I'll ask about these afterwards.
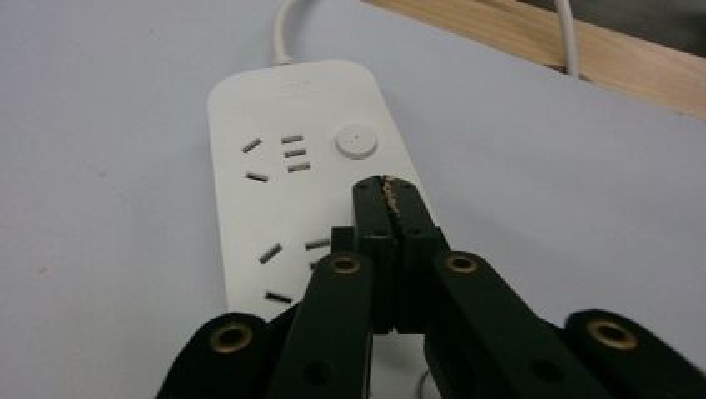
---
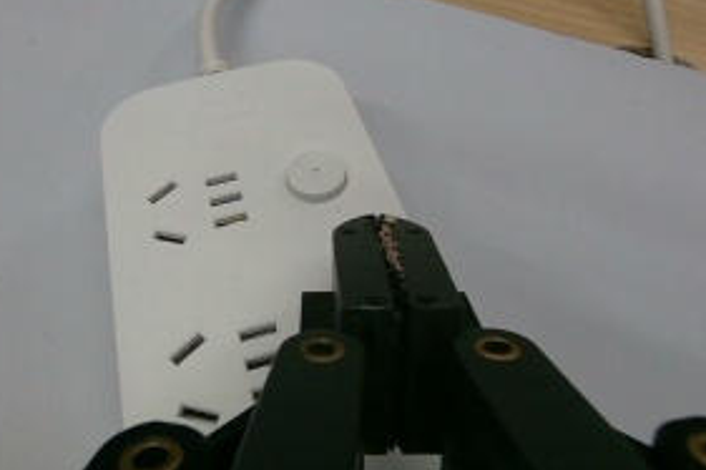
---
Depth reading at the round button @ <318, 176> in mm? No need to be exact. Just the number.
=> 129
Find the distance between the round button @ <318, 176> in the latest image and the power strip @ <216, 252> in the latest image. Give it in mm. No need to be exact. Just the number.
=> 30
